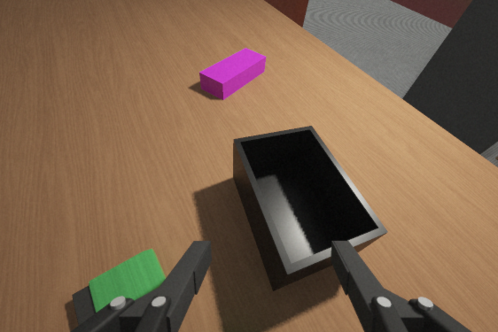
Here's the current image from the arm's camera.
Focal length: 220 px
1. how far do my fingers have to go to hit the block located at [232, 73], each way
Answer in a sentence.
Seen from the gripper's frame, the fingertips reach the block located at [232, 73] by moving 2.2 inches left, 5.6 inches up and 8.6 inches forward.
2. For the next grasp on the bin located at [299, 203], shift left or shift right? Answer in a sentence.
In this image, the bin sits on the gripper's right.
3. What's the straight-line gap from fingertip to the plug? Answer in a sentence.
The Euclidean distance from the gripper fingertips to the plug is 4.4 inches.
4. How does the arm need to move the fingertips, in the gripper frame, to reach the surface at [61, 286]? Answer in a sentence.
Reaching the surface at [61, 286] means the fingers travel 5.8 inches left, 1.6 inches down and 0.7 inches forward.
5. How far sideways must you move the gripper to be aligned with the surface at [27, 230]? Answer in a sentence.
Compared with the fingertips, the surface at [27, 230] sits off to the side by 7.7 inches left.
